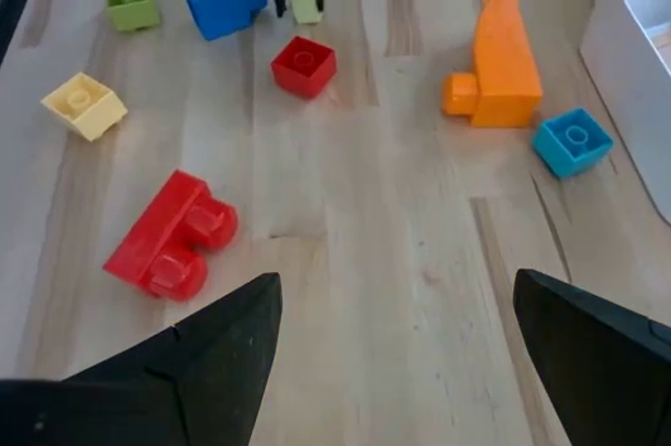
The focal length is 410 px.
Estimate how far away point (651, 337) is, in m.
0.068
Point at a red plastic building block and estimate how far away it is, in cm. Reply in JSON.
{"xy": [187, 221], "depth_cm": 21.5}
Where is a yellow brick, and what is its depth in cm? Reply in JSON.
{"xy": [83, 102], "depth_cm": 25.7}
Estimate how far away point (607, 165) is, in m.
0.263
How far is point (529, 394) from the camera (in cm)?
20.0
